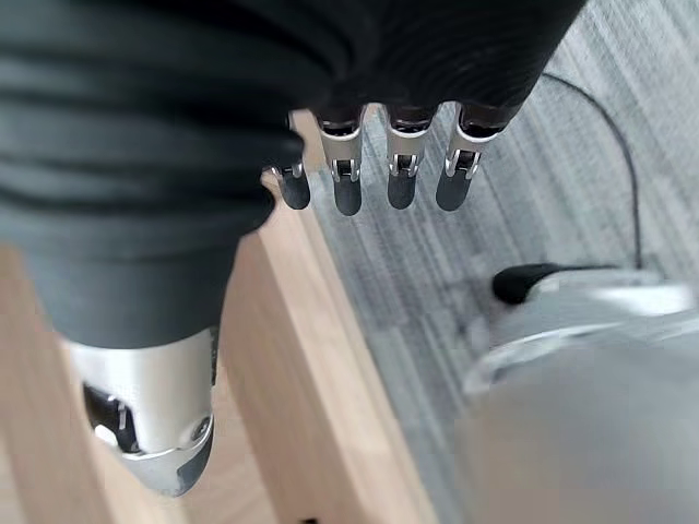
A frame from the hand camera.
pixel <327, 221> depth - 735 mm
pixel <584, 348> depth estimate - 164 mm
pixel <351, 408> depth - 664 mm
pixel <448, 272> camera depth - 627 mm
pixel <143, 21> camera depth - 40 mm
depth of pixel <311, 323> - 686 mm
